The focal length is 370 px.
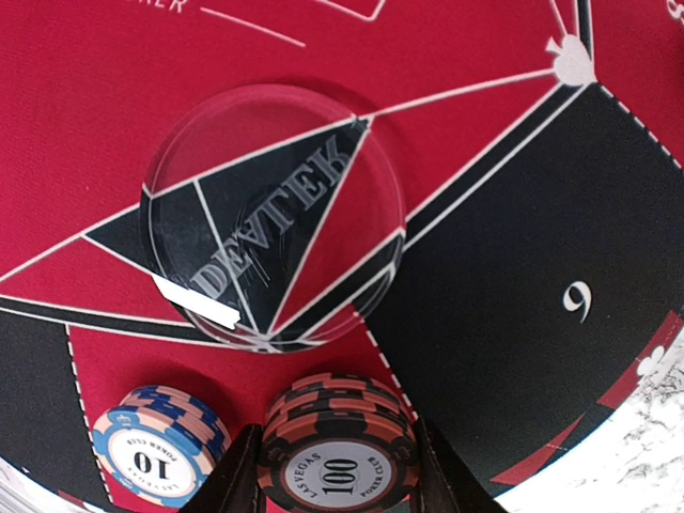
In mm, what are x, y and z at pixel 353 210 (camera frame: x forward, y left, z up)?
(81, -4, 10)

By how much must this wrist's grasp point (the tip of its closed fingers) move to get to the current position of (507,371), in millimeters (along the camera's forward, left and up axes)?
(2, -50, 18)

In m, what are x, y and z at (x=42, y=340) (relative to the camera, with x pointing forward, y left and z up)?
(0.095, 0.098, -0.029)

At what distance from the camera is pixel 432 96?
79 millimetres

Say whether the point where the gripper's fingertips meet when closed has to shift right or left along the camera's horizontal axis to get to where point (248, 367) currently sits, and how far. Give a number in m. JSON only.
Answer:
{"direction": "left", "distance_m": 0.024}

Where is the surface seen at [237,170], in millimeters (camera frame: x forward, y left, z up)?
(79, 21, 19)

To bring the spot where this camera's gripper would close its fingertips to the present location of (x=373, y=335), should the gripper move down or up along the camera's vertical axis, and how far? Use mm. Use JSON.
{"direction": "up", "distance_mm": 31}

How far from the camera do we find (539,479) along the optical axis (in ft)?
0.37

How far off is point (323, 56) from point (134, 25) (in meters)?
0.05

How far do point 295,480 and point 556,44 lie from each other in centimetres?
13.0

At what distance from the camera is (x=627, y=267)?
0.09 meters

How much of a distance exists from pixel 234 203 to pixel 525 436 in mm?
116

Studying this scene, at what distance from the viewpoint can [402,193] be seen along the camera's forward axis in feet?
0.27

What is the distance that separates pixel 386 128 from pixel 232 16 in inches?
1.84

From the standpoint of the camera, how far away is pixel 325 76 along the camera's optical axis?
3.08 inches

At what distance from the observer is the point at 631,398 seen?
0.10 meters

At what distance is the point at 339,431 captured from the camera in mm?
74

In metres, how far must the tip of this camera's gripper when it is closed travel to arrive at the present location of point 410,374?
0.03

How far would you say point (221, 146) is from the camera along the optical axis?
7.9 cm

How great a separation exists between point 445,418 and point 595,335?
55 mm

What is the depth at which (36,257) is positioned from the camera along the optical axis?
88mm

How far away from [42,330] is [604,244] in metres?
0.18
